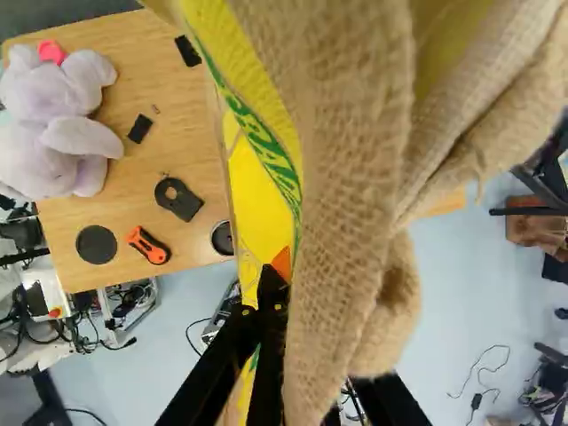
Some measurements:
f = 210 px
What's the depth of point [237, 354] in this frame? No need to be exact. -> Looks like 0.1m.
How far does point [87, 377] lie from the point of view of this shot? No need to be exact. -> Somewhere near 1.2m.
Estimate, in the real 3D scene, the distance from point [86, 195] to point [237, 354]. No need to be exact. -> ~0.5m
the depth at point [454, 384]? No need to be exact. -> Somewhere near 1.4m.
